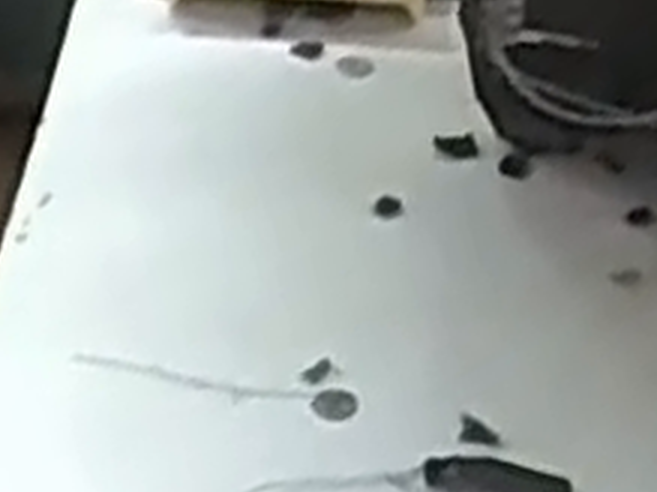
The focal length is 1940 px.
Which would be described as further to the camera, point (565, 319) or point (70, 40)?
point (70, 40)

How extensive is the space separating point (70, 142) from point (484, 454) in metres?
0.213

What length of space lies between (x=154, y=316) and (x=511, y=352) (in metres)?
0.122

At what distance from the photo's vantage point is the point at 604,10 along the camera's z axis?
82.2cm

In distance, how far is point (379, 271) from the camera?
2.229 feet

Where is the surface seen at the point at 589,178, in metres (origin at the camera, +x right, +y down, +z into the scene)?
(0.100, -0.026, 0.738)

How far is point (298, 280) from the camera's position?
0.674 m

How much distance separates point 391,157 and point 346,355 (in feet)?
0.369

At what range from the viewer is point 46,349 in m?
0.650

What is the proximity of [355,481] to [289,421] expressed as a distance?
3.4 cm

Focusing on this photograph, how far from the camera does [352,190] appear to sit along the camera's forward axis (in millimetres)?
714

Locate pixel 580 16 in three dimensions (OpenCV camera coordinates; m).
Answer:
(0.109, -0.099, 0.834)

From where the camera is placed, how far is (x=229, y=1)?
819 millimetres

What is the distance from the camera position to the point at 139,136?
728 mm

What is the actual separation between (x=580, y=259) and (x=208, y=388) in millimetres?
153

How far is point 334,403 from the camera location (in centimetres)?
63.1

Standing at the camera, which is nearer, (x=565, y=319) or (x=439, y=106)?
(x=565, y=319)

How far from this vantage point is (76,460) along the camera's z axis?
0.612 metres

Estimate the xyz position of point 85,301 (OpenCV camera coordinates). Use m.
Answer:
(-0.083, 0.019, 0.668)
